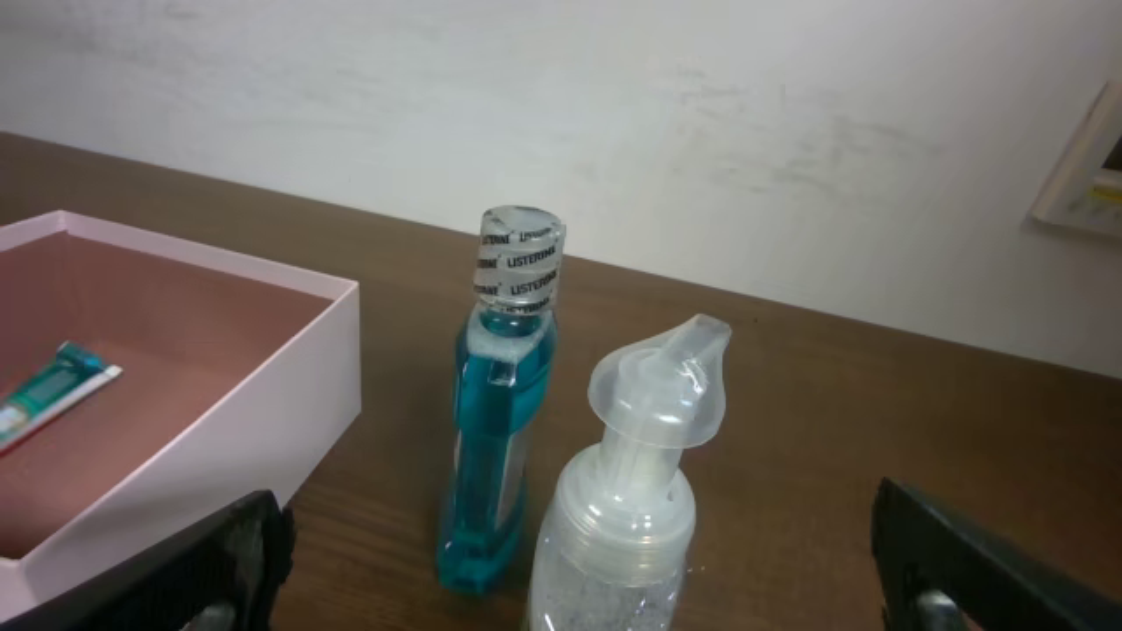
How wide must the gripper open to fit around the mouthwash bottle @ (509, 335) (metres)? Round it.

0.03

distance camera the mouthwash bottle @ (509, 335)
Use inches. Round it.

8

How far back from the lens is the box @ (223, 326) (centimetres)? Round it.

35

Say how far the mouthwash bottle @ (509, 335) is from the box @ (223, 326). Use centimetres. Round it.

23

